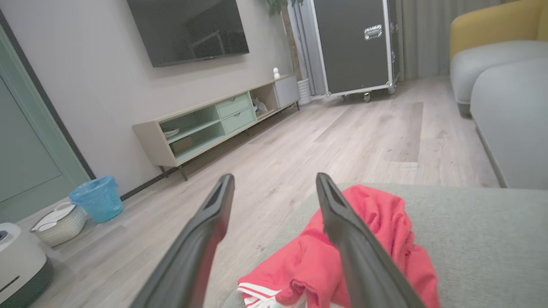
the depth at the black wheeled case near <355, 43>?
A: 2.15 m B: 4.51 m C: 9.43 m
A

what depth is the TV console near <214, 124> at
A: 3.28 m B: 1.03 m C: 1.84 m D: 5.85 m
C

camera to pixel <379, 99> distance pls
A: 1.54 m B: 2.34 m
B

